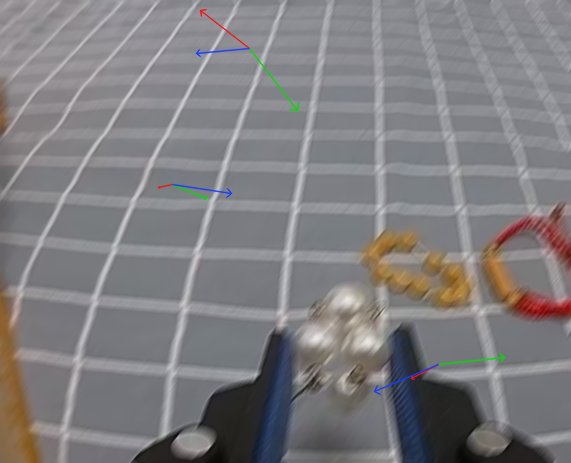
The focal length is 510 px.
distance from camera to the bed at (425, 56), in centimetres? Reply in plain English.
Close to 43.1 cm.
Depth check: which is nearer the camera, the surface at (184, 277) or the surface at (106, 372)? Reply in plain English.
That would be the surface at (106, 372).
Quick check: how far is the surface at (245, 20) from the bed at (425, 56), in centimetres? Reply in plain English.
The distance is about 18.5 cm.
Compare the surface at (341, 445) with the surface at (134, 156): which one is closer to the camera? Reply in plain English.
the surface at (341, 445)
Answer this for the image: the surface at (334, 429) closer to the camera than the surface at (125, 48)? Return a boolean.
true
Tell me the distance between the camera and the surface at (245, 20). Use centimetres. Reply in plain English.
I'd say 48.5 cm.
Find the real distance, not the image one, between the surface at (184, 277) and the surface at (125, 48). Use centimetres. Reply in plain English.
Around 29.6 cm.
